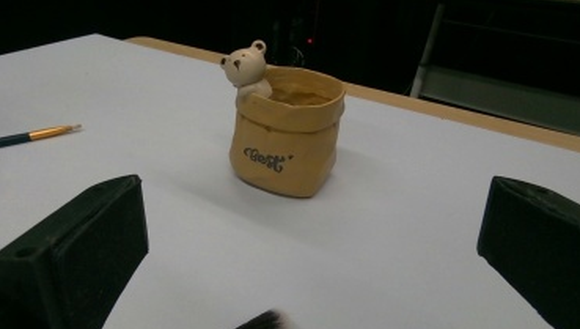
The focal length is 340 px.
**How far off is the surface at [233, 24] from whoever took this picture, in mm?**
Roughly 1577 mm.

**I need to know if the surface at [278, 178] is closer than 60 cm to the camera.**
Yes

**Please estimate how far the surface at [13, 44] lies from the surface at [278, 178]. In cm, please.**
Straight line: 125.0 cm.

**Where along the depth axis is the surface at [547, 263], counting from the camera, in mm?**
69 mm from the camera.

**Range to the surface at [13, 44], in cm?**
Its depth is about 105.8 cm.

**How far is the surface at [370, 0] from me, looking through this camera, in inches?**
Close to 60.6 in.

